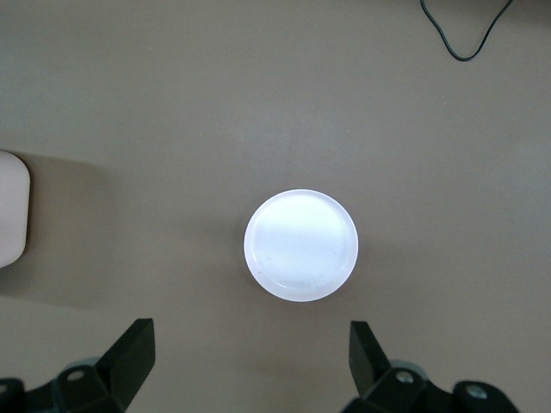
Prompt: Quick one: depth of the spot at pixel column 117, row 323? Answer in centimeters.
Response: Approx. 58.5 cm.

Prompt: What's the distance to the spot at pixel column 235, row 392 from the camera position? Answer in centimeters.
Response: Approx. 58.5 cm.

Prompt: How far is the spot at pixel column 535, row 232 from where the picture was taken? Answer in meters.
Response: Approx. 0.538 m.

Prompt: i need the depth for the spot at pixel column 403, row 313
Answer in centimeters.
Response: Approx. 56.0 cm.

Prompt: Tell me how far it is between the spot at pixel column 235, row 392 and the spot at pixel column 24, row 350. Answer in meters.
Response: Approx. 0.389 m.

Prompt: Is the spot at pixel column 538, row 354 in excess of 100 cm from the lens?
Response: No.

